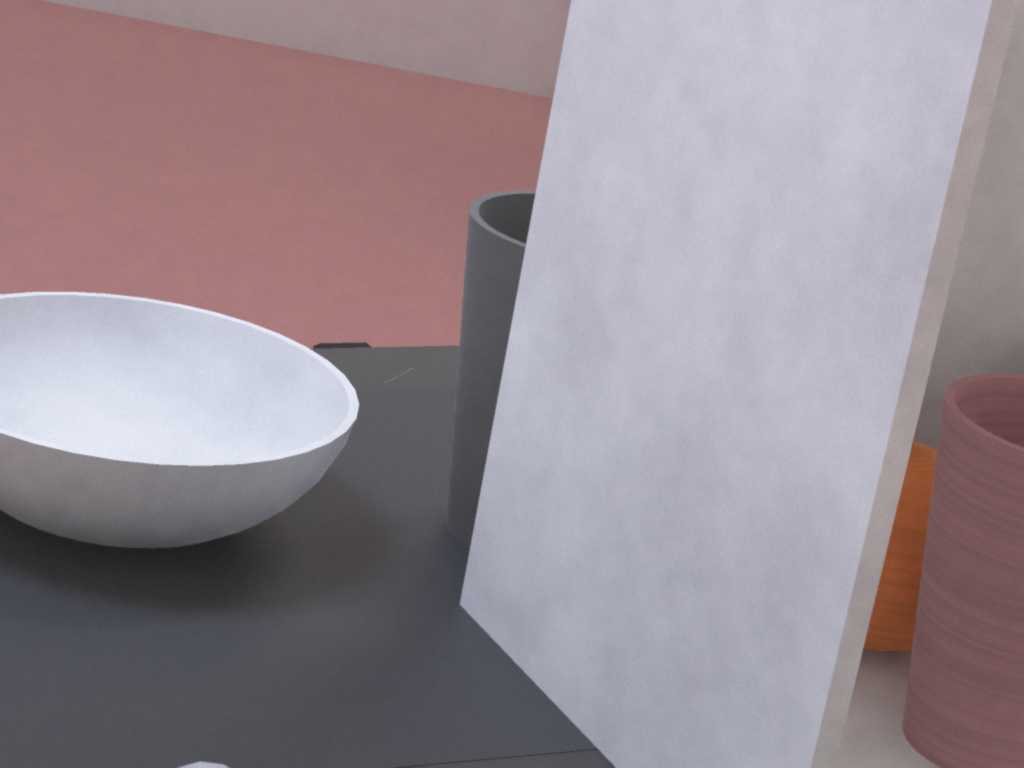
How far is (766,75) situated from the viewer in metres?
0.725

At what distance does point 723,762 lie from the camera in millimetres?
746

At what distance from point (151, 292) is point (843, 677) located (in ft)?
8.170

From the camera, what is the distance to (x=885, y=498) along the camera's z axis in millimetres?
686

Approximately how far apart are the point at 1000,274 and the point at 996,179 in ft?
0.113

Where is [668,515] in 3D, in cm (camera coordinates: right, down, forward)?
(4.3, 3.6, 77.0)

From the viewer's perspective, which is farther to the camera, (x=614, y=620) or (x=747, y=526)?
(x=614, y=620)

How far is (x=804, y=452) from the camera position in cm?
71.1

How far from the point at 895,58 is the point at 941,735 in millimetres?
228

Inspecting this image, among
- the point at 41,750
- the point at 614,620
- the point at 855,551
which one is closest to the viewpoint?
the point at 855,551

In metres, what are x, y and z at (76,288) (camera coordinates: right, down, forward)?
(-0.481, -0.106, 3.108)

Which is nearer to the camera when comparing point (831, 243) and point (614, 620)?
point (831, 243)

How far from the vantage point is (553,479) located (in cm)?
82.7

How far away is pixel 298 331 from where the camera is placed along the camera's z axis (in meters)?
3.103

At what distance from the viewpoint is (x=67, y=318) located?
0.949 meters

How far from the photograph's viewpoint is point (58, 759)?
2.443 ft

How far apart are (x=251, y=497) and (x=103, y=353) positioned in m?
0.129

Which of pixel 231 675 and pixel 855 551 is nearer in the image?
pixel 855 551

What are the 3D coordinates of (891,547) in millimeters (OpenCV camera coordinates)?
(115, 49, 848)

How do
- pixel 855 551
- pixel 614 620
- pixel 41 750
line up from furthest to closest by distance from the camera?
pixel 614 620, pixel 41 750, pixel 855 551

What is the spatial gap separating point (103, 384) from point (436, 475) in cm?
11.9

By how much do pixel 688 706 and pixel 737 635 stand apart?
0.107 ft

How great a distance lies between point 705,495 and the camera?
75.3cm
